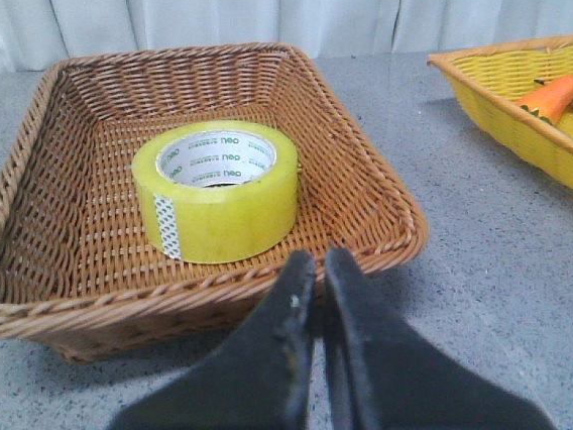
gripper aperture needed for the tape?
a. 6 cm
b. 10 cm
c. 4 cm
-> b
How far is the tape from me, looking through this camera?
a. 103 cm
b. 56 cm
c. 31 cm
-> c
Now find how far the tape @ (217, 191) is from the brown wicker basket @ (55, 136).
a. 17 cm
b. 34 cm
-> a
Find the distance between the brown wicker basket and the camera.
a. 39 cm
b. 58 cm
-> a
